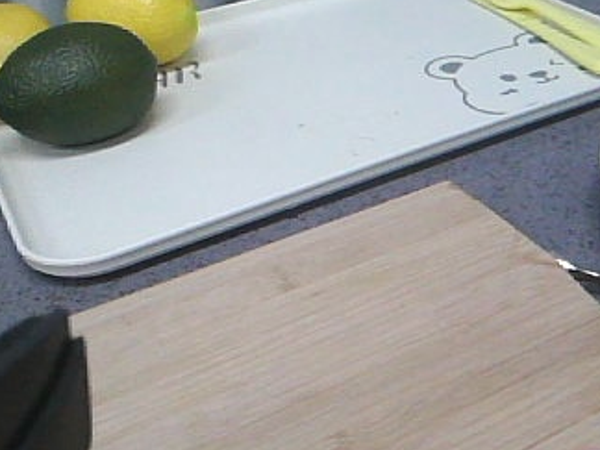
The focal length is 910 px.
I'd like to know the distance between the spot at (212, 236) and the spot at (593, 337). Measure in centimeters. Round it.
Looks like 18 centimeters.
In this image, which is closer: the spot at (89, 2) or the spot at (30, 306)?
The spot at (30, 306) is nearer.
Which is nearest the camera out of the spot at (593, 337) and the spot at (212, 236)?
The spot at (593, 337) is the nearer one.
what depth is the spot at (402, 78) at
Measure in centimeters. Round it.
Its depth is about 55 centimeters.
